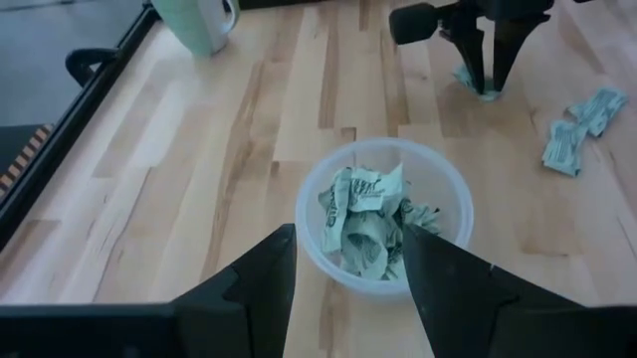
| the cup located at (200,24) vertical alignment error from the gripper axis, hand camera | 10.9 centimeters up |
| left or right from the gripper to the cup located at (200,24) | left |
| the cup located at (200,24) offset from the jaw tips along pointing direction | 37.8 centimeters |
